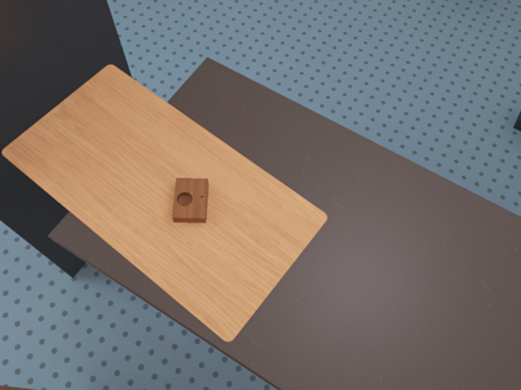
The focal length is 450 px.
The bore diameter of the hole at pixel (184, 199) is 3.2 cm.
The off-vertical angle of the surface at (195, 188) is 90 degrees.
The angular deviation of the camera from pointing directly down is 26 degrees.
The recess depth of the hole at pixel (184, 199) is 1.6 cm.
